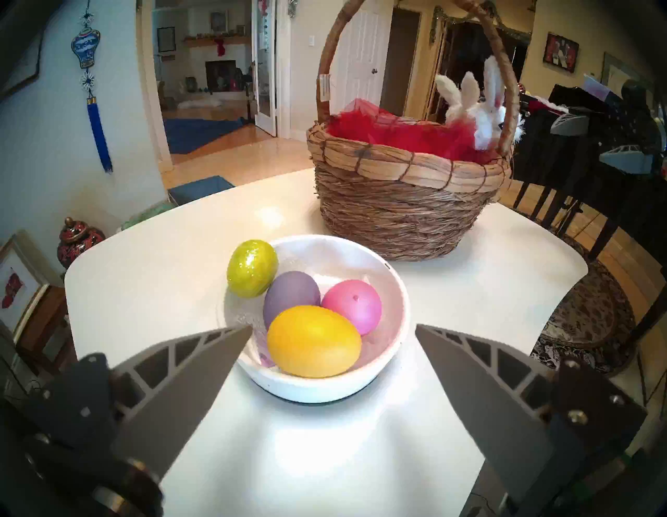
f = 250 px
Operator: Give me the width of the yellow egg at (311, 342), please. Report lengths in cm.
Robot: 5
Operator: Is it the pink egg at (353, 299) or the white bowl that's farther from the camera?
Robot: white bowl
Operator: Which lies at a shorter distance from the camera: the yellow egg at (311, 342) or the basket?
Robot: yellow egg
